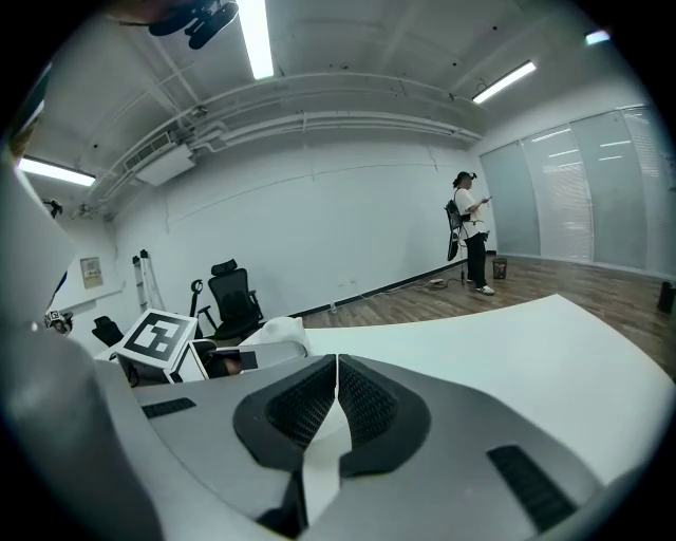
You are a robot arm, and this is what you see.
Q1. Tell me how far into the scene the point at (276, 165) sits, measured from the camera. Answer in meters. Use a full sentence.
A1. The depth of the point at (276, 165) is 2.10m.

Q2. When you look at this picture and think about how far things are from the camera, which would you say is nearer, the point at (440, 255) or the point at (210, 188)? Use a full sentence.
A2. Between the point at (210, 188) and the point at (440, 255), the nearer to the camera turns out to be the point at (210, 188).

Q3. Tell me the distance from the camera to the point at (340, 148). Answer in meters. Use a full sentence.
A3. The depth of the point at (340, 148) is 2.24m.

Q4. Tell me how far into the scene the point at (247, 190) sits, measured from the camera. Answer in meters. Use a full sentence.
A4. The camera sees the point at (247, 190) at a depth of 2.07m.

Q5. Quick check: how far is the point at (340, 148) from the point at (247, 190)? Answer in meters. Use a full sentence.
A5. In the real scene, the point at (340, 148) and the point at (247, 190) are separated by 1.65m, point to point.

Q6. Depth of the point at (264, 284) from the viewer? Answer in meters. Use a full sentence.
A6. Along the camera's viewing axis, the point at (264, 284) is 2.31m out.

